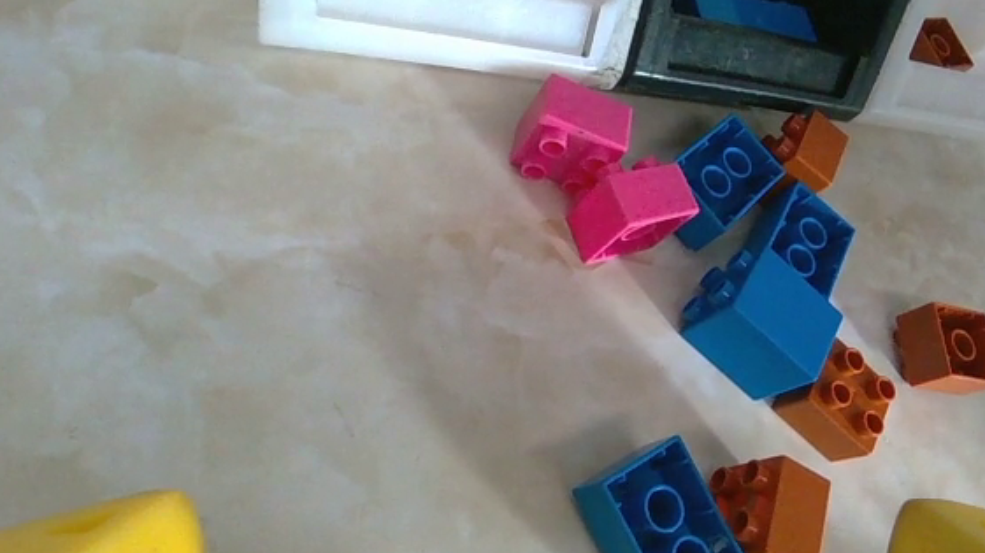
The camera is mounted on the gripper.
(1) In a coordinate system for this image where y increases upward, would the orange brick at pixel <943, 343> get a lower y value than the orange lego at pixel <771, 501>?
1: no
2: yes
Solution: 1
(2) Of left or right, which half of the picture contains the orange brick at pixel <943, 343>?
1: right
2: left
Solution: 1
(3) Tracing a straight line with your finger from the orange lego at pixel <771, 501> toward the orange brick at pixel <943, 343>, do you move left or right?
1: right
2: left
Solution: 1
